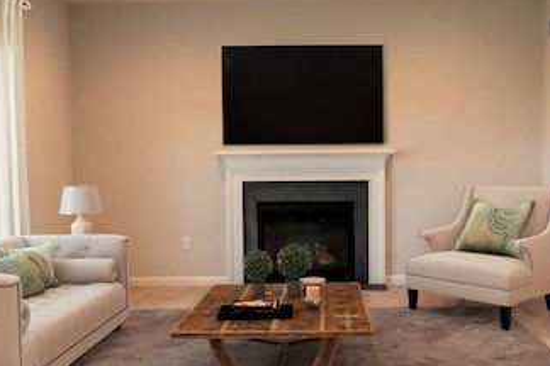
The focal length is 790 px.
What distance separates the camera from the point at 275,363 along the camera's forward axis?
4385 millimetres

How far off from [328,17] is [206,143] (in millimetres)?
1630

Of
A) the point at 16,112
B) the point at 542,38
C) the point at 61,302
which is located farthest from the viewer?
the point at 542,38

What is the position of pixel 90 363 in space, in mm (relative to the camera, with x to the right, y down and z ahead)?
(-1061, 1045, 4557)

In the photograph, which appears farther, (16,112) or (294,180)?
(294,180)

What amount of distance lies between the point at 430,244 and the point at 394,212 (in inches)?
45.0

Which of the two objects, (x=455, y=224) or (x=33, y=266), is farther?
(x=455, y=224)

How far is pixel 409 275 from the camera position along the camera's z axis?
19.7 ft

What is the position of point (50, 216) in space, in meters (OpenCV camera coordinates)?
(-1.91, 0.29, 6.78)

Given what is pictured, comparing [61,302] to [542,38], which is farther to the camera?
[542,38]

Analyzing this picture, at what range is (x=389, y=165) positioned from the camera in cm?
739

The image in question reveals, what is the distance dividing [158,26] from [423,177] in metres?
2.85

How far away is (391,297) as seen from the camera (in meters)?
6.72

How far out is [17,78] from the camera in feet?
19.4

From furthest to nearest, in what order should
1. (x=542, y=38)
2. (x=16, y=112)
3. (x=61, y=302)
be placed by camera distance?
(x=542, y=38)
(x=16, y=112)
(x=61, y=302)

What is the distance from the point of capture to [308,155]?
23.8 feet

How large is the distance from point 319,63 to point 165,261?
2371 mm

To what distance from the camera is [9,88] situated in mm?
5780

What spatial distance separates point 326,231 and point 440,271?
6.12 ft

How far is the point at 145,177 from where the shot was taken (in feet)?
24.6

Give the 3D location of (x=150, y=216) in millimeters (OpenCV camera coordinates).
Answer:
(-1180, 317, 7531)

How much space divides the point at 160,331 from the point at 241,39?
313 cm

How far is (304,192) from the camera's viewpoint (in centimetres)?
732
